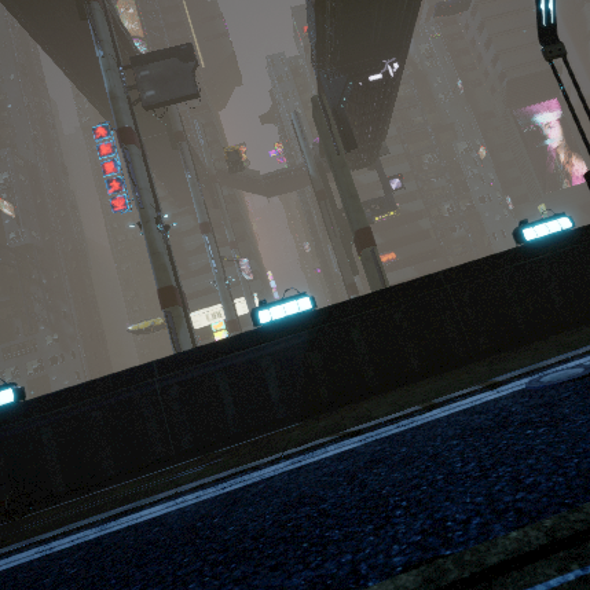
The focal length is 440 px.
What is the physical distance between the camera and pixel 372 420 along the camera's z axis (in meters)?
5.72

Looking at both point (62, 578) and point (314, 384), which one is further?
point (314, 384)

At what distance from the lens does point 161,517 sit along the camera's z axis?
4.27 metres

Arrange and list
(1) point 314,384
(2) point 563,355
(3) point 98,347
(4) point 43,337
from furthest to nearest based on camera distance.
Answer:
1. (3) point 98,347
2. (4) point 43,337
3. (1) point 314,384
4. (2) point 563,355

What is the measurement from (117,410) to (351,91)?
72.9 ft

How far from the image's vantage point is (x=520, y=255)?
8.79 metres

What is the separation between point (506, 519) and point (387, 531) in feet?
1.92

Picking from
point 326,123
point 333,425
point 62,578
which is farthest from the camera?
point 326,123

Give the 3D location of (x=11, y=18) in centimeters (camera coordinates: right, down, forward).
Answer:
(-4639, -4609, 7907)

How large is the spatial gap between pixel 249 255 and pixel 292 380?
5800 cm

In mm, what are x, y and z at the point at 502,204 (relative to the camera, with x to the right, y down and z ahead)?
(31927, -13965, 63744)

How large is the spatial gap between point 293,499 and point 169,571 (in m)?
0.92

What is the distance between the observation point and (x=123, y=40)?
36250 mm

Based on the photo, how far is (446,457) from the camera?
2.93 meters

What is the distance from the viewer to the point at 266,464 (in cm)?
524

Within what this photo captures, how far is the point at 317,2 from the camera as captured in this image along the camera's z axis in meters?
21.5

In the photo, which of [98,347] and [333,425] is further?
[98,347]

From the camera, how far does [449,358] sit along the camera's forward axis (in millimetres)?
8423

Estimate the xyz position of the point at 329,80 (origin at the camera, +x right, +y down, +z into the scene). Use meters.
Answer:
(2.06, -12.23, 24.81)

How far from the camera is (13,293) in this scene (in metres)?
70.0

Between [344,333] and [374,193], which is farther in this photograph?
[374,193]

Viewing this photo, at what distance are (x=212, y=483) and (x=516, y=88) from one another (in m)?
75.4

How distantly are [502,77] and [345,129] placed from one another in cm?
5440
